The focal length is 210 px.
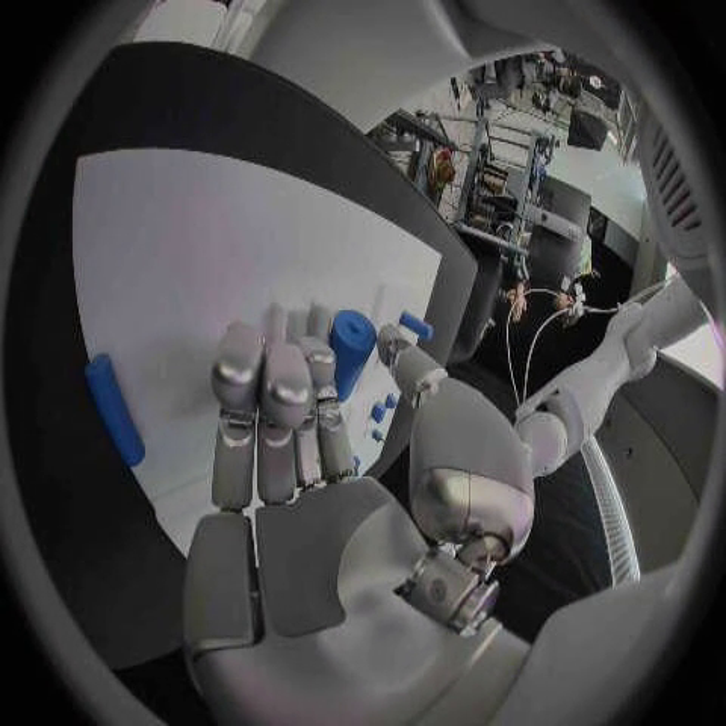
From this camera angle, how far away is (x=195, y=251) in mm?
73

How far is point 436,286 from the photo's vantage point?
0.325 metres

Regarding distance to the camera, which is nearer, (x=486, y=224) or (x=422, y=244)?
(x=422, y=244)

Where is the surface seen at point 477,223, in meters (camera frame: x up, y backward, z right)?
(0.702, -1.033, 0.753)

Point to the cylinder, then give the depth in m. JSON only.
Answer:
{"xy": [351, 348], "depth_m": 0.141}

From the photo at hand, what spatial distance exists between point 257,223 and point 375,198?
0.340 feet

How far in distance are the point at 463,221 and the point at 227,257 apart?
52.69 inches

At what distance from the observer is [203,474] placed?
118mm

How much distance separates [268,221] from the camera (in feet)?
0.309

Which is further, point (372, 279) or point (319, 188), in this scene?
point (372, 279)

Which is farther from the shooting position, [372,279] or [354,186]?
[372,279]

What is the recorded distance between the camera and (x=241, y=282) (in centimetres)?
9.7

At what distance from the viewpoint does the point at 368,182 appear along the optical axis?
5.36 inches

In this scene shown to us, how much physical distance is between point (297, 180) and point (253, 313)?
67mm

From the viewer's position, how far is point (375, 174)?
138 millimetres

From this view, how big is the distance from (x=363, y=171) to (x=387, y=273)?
8.4cm

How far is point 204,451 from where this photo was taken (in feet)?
0.374

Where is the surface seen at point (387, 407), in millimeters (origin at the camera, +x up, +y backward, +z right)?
(-58, -316, 48)
